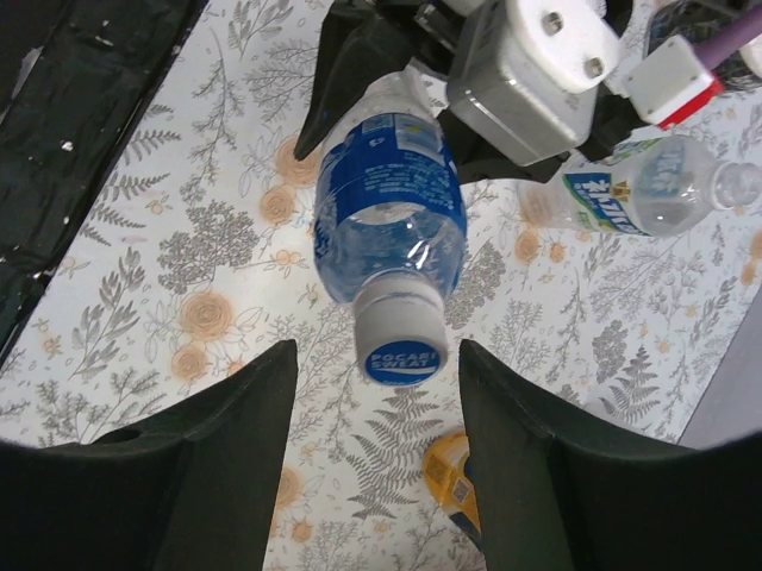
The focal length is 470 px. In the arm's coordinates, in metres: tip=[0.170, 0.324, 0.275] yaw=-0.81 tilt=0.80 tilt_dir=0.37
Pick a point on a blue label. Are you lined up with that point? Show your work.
Blue label: at (400, 363)
Where the gripper would land if it went straight down: (377, 350)
Error right in the picture ≈ 0.006 m
Error up in the picture ≈ -0.004 m
Picture right, in the arm's axes = (cos(yaw), sin(yaw)) = (cos(-0.81), sin(-0.81)) = (0.689, -0.724)
Picture up, in the arm's axes = (-sin(yaw), cos(yaw)) = (0.724, 0.689)
Move = error right * picture right + error up * picture up = 0.006 * (0.689, -0.724) + (-0.004) * (0.724, 0.689) = (0.001, -0.007) m
Target = tip + move = (0.170, 0.324) + (0.001, -0.007) = (0.171, 0.317) m
Length of the move = sqrt(0.001^2 + (-0.007)^2) = 0.007 m
Lined up (within 0.02 m)? 0.007 < 0.02, so yes
